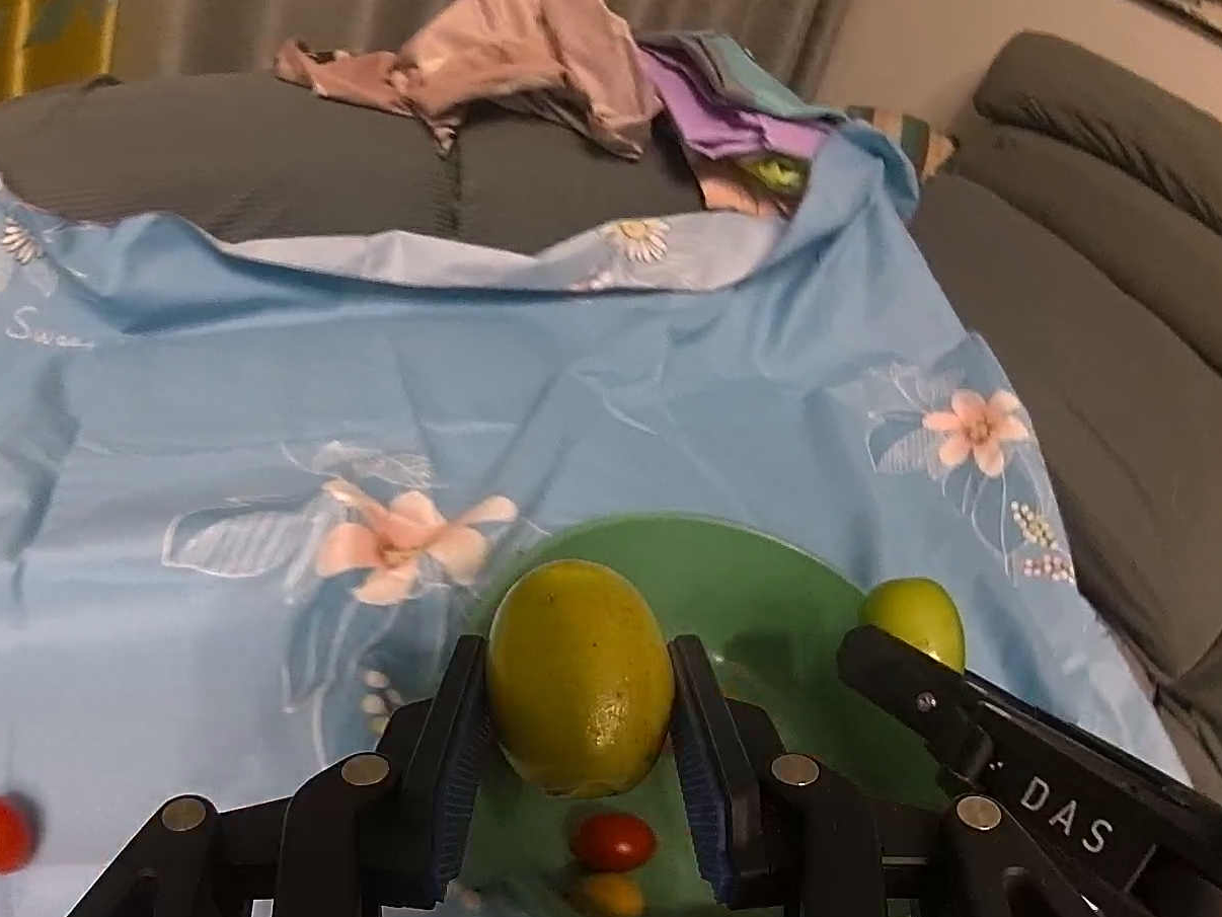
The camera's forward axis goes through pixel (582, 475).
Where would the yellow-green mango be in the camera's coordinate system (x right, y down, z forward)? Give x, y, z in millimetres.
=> (-1, 29, 98)
